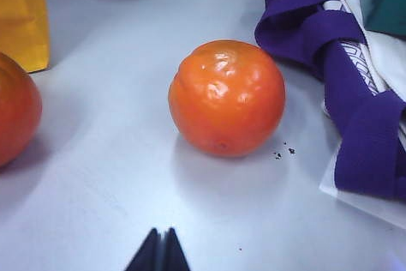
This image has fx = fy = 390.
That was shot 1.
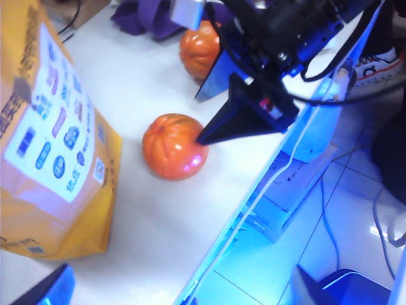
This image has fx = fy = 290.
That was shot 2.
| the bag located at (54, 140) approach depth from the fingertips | 11.9 centimetres |
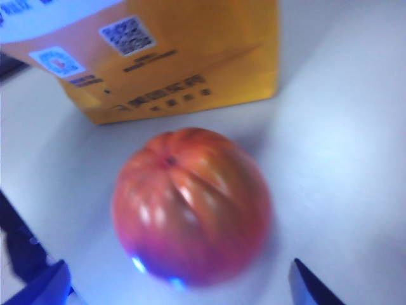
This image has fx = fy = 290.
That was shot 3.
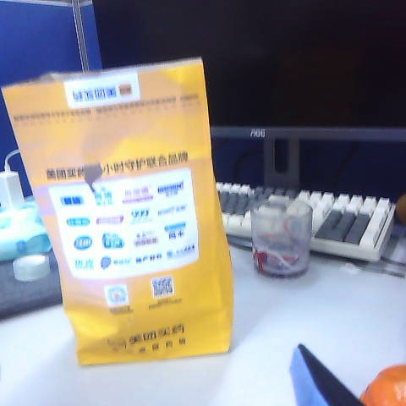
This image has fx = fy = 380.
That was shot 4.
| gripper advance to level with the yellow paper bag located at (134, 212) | 19.7 centimetres |
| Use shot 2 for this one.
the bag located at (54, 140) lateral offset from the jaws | left by 10.1 centimetres |
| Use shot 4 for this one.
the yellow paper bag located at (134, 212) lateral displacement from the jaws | left by 3.3 centimetres |
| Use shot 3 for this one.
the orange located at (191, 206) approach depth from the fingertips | 2.1 centimetres |
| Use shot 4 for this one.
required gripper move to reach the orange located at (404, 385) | right by 14.9 centimetres, then down by 14.5 centimetres, then forward by 8.8 centimetres |
